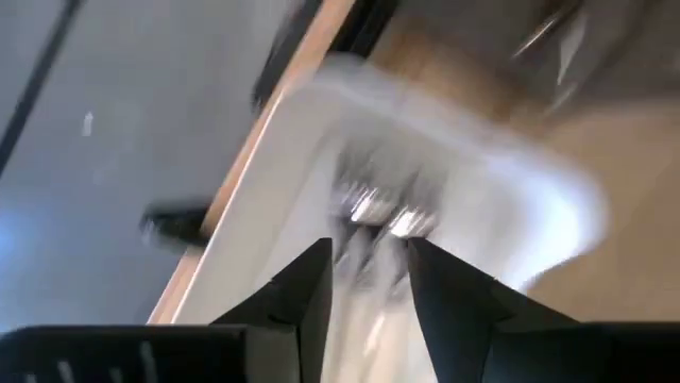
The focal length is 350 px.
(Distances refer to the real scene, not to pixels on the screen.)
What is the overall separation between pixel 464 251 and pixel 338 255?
7.9cm

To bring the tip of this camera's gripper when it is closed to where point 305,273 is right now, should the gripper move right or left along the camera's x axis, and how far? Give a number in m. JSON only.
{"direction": "left", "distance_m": 0.018}

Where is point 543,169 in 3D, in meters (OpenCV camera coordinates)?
(0.119, -0.015, 0.202)

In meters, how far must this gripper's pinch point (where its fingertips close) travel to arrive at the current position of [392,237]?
0.109

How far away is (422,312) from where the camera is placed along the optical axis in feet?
0.304

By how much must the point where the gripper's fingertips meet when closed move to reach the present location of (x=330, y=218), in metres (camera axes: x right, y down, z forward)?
(-0.017, -0.004, 0.113)

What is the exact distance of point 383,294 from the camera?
22.1 centimetres

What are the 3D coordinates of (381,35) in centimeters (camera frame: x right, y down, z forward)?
(2.5, -10.0, 21.7)

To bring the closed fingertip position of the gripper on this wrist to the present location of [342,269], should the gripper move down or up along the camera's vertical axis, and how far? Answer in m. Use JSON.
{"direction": "down", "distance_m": 0.030}

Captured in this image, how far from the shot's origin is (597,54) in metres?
0.195

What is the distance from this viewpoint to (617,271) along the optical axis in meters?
0.197

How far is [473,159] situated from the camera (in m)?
0.209

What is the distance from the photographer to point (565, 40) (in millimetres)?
198

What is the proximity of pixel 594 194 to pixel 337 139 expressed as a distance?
15.6cm

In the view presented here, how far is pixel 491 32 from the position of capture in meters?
0.205

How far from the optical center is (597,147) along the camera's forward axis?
0.197 meters

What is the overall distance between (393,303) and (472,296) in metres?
0.160

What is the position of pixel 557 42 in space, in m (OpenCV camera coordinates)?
(0.126, -0.089, 0.199)

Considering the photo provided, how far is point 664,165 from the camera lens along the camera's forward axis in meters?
0.191

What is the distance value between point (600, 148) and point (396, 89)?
0.123 m

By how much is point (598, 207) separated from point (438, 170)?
94 mm

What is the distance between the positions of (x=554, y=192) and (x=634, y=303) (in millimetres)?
77
